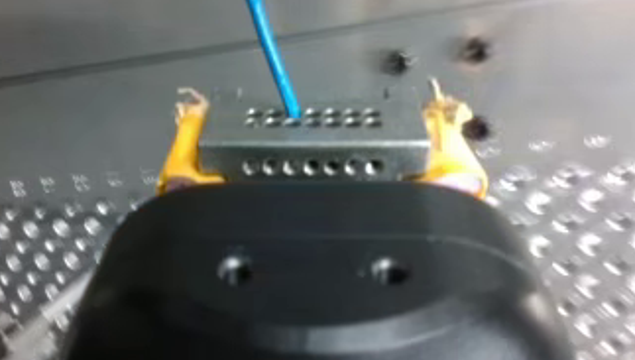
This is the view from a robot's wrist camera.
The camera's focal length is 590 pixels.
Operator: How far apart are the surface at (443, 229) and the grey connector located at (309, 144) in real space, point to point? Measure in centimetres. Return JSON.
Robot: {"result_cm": 4.8}
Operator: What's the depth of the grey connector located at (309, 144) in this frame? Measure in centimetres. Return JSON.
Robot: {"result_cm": 13.7}
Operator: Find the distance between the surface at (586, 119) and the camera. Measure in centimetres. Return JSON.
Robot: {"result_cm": 23.5}
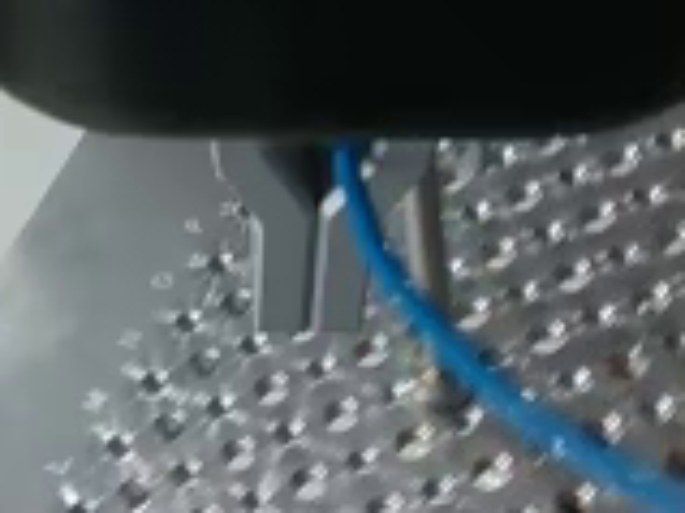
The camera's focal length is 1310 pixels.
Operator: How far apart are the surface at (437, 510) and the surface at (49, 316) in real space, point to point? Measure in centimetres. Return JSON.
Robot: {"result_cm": 12.0}
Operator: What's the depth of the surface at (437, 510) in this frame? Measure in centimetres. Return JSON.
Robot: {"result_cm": 32.0}
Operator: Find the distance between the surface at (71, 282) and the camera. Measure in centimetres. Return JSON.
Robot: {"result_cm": 36.6}
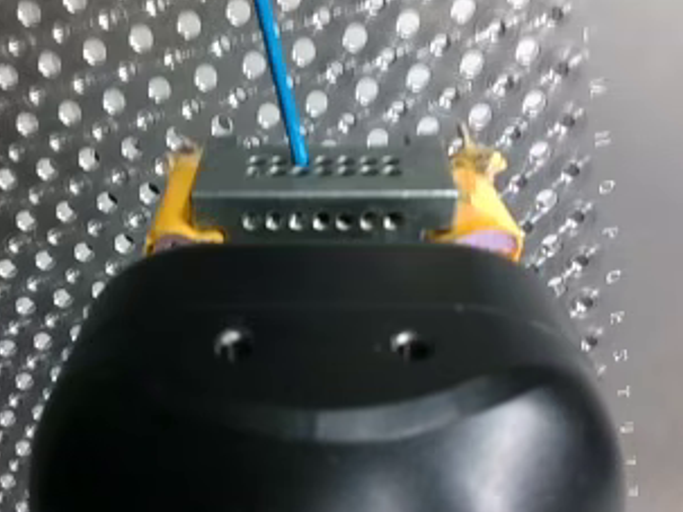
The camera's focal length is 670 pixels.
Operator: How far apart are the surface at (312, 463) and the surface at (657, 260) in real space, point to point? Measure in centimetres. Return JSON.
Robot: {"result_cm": 26.2}
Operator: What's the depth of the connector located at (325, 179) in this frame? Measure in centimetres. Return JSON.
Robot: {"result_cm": 12.3}
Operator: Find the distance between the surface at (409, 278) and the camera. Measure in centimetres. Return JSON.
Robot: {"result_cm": 8.8}
